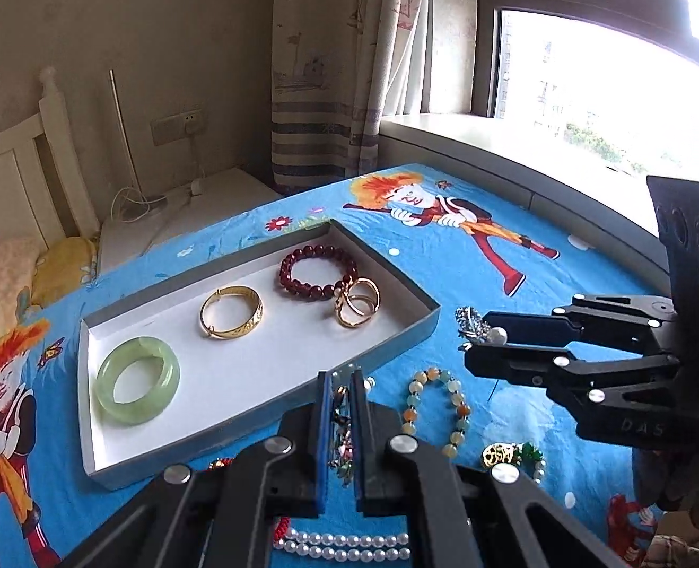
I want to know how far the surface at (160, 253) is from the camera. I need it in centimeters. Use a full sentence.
Looking through the camera, the surface at (160, 253) is about 37.4cm away.
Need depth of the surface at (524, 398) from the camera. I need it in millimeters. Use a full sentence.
The surface at (524, 398) is at a depth of 219mm.
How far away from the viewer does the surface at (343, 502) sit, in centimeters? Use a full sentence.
Relative to the camera, the surface at (343, 502) sits at a depth of 16.6cm.
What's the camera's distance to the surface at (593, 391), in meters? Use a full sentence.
The z-distance from the camera to the surface at (593, 391) is 0.095m.
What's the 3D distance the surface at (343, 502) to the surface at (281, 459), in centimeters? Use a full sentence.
The vector from the surface at (343, 502) to the surface at (281, 459) has a length of 12.9cm.
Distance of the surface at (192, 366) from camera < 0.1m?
no
